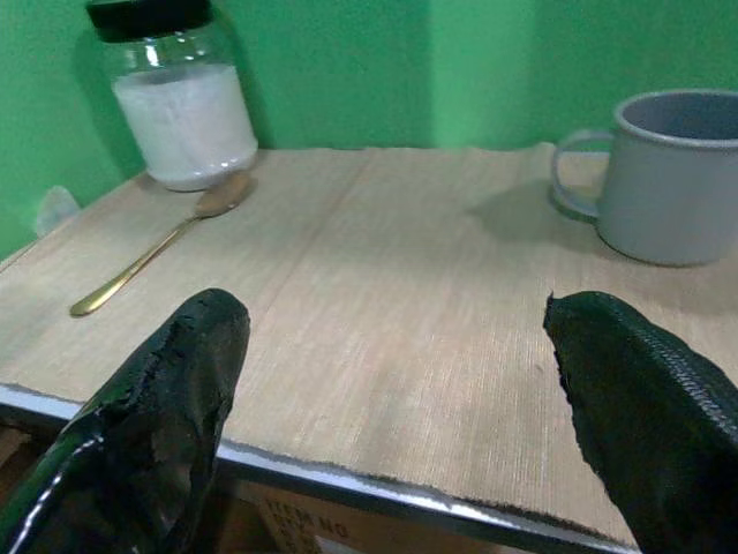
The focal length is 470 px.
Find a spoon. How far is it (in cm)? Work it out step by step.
Position in the image: (224, 195)
Opposite edges: (69, 310), (247, 179)
Span in the image = sqrt((247 - 69)**2 + (310 - 179)**2) = 221 px
True span ~ 18.0 cm
Depth = focal length * true span / span in the image = 470 * 18.0 / 221 = 38.3 cm
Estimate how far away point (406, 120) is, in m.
0.45
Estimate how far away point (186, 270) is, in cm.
34.9
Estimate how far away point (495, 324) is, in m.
0.27
